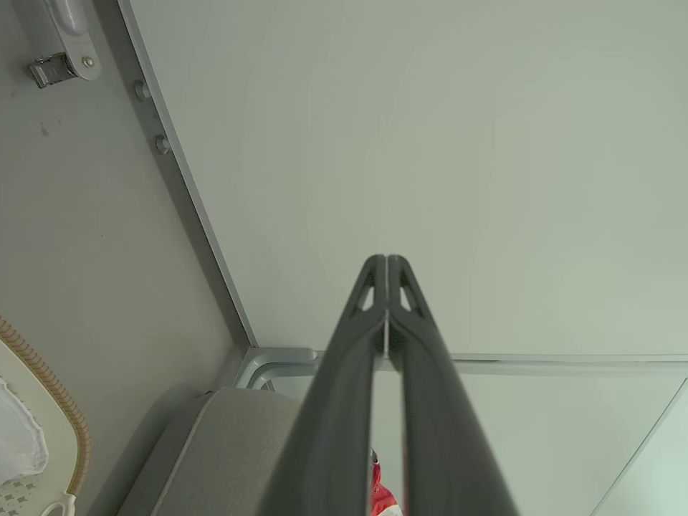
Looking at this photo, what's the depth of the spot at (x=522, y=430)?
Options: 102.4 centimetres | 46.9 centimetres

102.4 centimetres

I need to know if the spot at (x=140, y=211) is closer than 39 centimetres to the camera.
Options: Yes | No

No

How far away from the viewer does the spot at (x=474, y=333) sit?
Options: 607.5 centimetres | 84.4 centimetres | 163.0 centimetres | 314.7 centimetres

84.4 centimetres

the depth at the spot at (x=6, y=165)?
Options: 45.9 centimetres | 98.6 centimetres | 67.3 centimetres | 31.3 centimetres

45.9 centimetres

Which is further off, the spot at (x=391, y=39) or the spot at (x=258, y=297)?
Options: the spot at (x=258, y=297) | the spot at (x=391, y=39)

the spot at (x=258, y=297)

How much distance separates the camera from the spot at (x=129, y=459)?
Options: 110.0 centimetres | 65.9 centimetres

65.9 centimetres

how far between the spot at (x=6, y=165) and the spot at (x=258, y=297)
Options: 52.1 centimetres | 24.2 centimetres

52.1 centimetres

